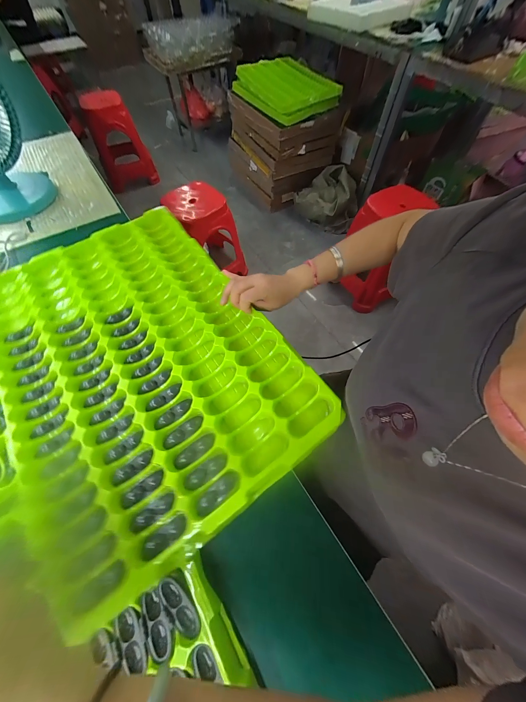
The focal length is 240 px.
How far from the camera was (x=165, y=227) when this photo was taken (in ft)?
1.709

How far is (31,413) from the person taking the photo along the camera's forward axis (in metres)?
0.355

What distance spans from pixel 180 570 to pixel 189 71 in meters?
2.809

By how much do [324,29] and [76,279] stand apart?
5.967 feet

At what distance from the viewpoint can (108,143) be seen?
69.24 inches

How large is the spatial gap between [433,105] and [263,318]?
206.6cm

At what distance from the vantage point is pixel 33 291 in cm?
44.4

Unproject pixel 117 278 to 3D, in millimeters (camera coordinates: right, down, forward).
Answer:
(-272, -135, 448)

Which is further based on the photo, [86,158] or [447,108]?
[447,108]

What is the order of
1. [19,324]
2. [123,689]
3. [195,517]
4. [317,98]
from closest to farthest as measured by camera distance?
1. [123,689]
2. [195,517]
3. [19,324]
4. [317,98]

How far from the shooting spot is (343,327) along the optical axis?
1.329 m

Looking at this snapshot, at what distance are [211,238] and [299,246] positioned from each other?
1.881 ft

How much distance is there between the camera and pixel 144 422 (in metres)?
0.334

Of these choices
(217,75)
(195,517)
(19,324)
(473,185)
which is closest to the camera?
(195,517)

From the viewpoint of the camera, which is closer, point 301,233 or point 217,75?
point 301,233

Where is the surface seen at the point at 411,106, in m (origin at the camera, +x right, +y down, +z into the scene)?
(0.901, -1.479, 1.457)

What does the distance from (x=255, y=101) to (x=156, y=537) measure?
197.5 cm

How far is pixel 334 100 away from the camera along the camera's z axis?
1.318 metres

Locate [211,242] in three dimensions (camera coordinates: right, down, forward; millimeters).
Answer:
(-321, -675, 1502)

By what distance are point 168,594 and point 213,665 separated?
0.080 m

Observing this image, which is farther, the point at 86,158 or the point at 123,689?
the point at 86,158

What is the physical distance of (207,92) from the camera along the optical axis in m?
2.012

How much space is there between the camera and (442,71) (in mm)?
939
